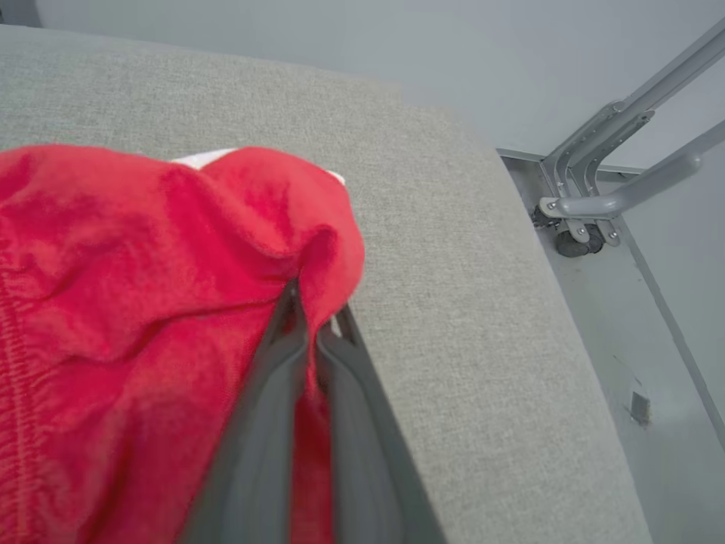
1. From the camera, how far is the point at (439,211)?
219 mm
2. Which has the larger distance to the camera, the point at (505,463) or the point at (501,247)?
the point at (501,247)
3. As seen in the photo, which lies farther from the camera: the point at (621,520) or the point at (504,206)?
the point at (504,206)
